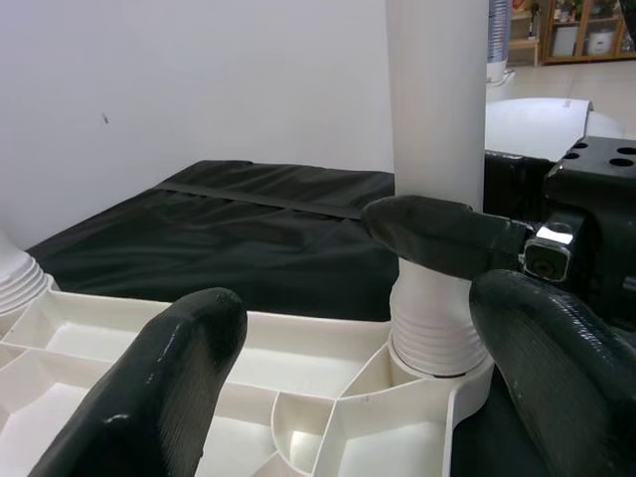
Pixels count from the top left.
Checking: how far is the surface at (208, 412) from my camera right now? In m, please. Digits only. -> 0.080
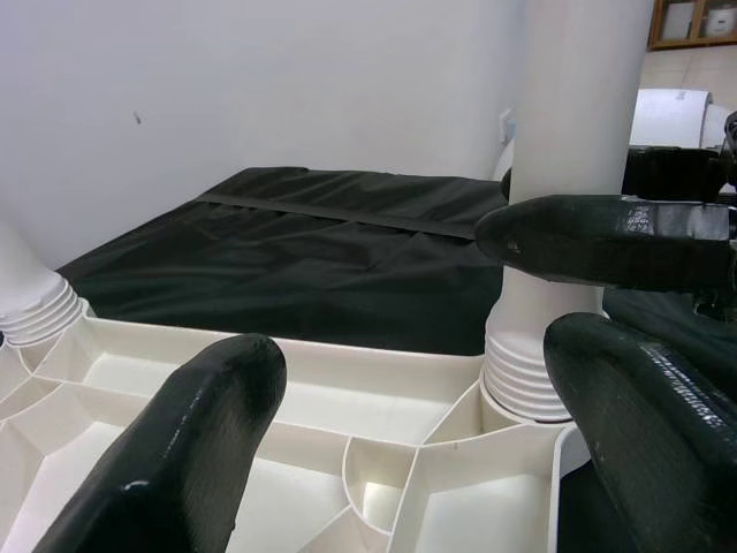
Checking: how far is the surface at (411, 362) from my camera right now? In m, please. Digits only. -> 0.246
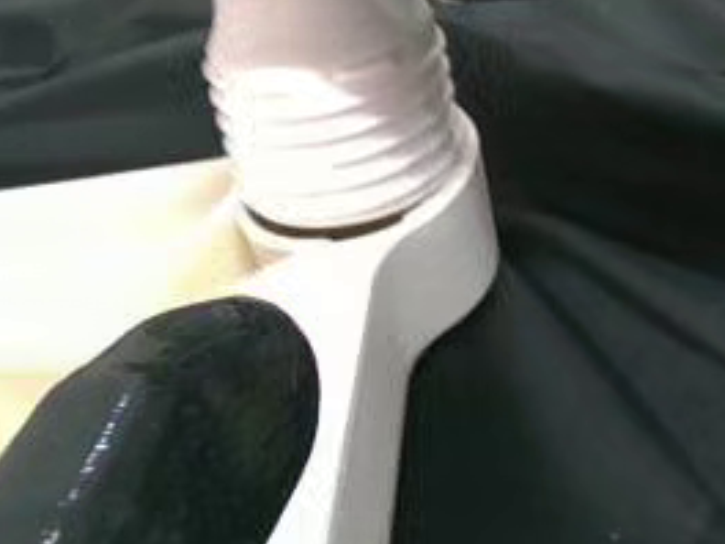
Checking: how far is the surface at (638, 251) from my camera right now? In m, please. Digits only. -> 0.274
